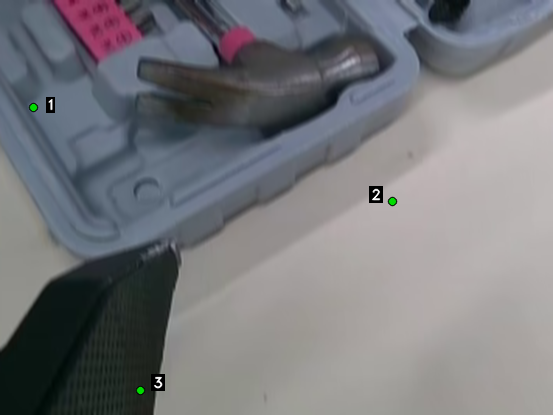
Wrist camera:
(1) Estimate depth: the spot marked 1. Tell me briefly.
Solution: Maybe 19.5 cm.
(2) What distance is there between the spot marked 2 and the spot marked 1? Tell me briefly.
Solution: It comes to 11.5 cm.
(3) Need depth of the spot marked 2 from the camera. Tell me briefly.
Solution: 18.6 cm, roughly.
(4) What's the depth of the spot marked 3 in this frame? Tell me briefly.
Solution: About 8.5 cm from the camera.
